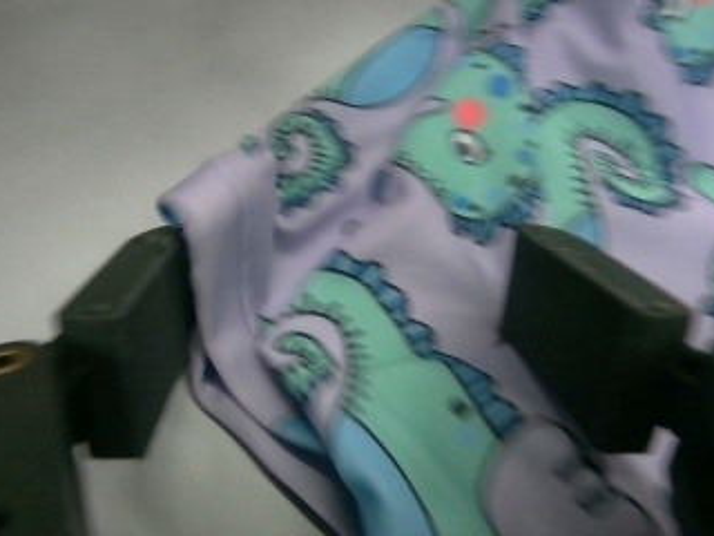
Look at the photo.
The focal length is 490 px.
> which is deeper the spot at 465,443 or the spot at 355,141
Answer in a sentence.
For the spot at 465,443 versus the spot at 355,141, the deeper object is the spot at 355,141.
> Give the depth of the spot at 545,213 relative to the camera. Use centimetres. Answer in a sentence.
In camera coordinates, the spot at 545,213 has a depth of 11.1 cm.
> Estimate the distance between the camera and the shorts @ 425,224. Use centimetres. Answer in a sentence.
In this image, the depth of the shorts @ 425,224 is roughly 10.6 cm.
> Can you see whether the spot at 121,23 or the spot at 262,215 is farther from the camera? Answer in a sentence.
Of the two, the spot at 121,23 and the spot at 262,215, the farther is the spot at 121,23.
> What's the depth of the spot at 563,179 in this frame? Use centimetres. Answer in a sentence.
The camera is separated from the spot at 563,179 by 11.6 cm.
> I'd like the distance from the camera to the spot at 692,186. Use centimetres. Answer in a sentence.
Seen from the camera, the spot at 692,186 lies at a depth of 13.0 cm.
